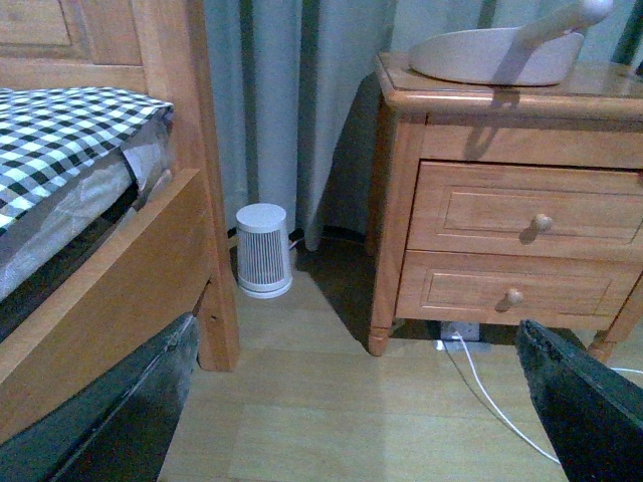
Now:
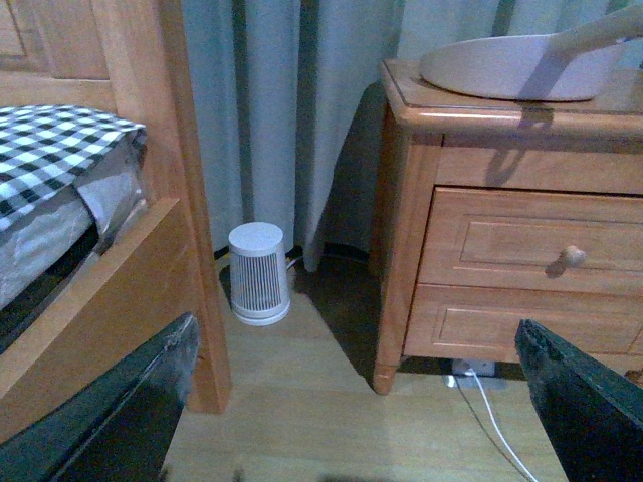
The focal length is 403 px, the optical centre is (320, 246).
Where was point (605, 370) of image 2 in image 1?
on the gripper
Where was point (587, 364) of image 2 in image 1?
on the gripper
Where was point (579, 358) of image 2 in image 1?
on the gripper
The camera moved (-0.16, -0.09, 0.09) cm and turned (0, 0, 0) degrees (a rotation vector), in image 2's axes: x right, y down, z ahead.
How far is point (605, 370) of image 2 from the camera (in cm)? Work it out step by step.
Same point in image 1: it moves with the camera, so can't triangulate
Depth ≈ 8.0 cm
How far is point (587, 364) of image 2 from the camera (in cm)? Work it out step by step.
Same point in image 1: it moves with the camera, so can't triangulate
Depth ≈ 8.1 cm
